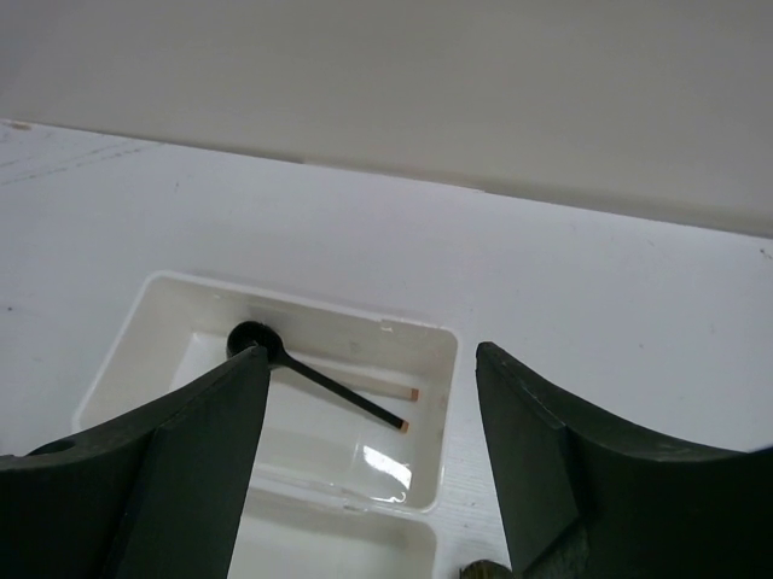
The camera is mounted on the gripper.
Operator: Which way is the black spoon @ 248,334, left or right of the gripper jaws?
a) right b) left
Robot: b
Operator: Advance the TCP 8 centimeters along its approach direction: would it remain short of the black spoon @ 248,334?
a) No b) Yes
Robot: b
